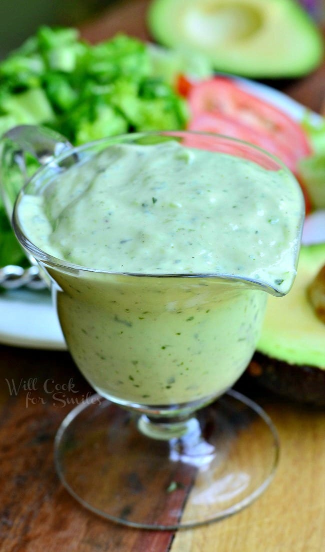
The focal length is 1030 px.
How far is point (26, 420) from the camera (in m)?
0.321
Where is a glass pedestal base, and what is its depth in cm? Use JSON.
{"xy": [166, 466], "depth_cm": 31.0}
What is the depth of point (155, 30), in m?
0.567
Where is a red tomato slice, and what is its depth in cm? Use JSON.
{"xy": [251, 116], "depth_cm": 46.8}
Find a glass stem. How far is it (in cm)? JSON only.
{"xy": [169, 427], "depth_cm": 31.6}
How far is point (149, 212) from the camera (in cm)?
26.9
